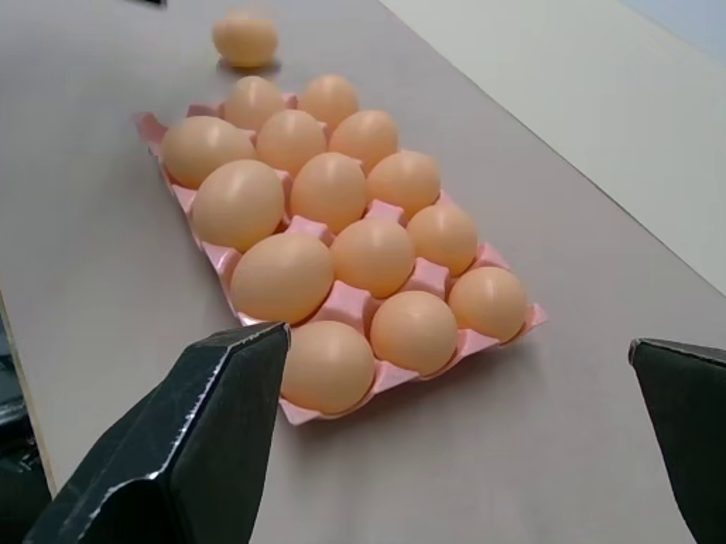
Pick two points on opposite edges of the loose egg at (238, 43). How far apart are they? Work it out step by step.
Physical span ≈ 4.7 cm
Edge pixels: (213, 43), (277, 43)
Span in the image = 277 − 213 = 64 px
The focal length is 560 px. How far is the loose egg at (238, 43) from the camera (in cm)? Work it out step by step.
Depth = focal length × physical span ÷ span in the image = 560 × 4.7 ÷ 64 = 41.1 cm
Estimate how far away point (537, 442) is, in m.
0.252
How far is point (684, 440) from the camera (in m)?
0.085
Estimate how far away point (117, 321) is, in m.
0.256
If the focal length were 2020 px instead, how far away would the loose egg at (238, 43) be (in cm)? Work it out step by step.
Depth = focal length × physical span ÷ span in the image = 2020 × 4.7 ÷ 64 = 148.3 cm
